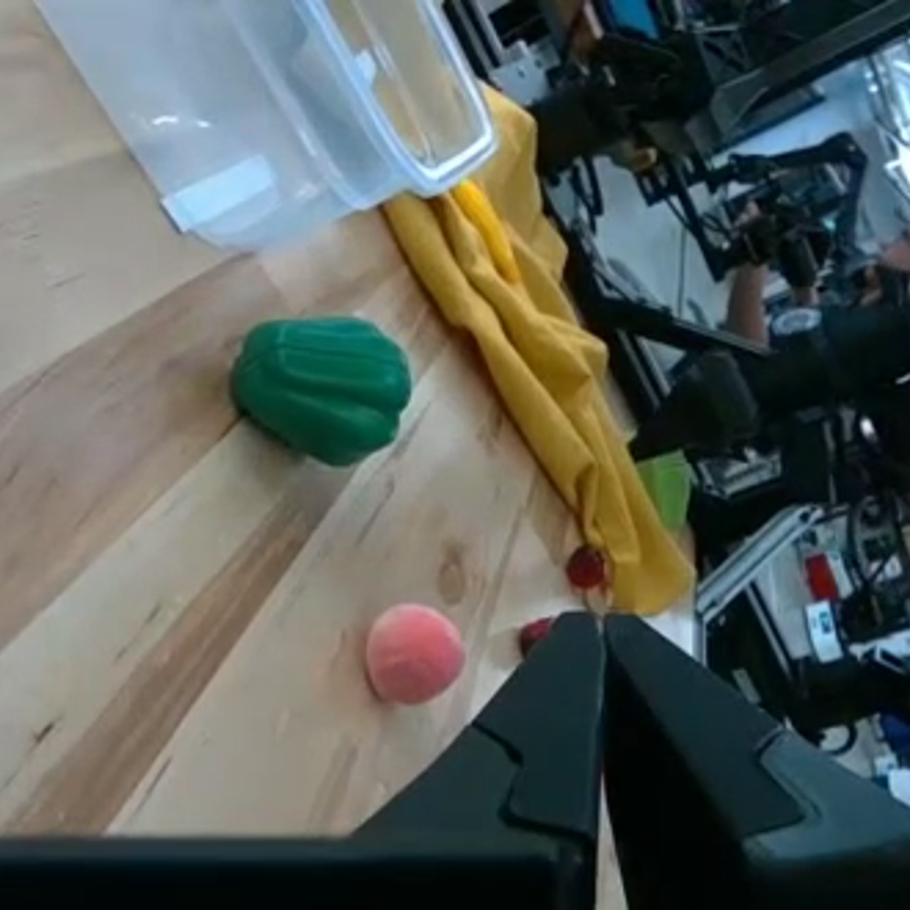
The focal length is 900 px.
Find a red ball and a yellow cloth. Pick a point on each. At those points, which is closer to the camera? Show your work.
Red ball: pixel (412, 646), depth ≈ 30.2 cm
Yellow cloth: pixel (481, 249), depth ≈ 49.4 cm
Comparison: 30.2 < 49.4
Closer to the camera: red ball
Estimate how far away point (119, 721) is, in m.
0.210
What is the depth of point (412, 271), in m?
0.456
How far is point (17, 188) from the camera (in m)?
0.233
